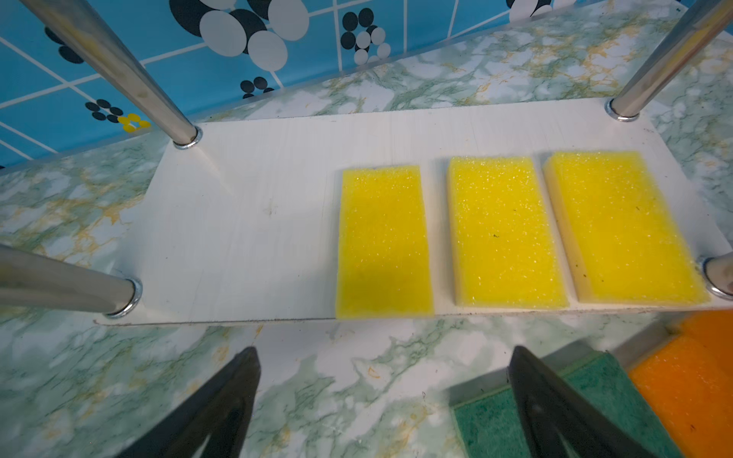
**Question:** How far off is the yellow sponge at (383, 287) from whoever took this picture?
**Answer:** 0.180 m

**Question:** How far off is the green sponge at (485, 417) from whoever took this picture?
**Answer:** 0.197 m

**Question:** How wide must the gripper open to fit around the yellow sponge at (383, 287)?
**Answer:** 0.066 m

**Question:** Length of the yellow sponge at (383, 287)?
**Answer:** 0.112 m

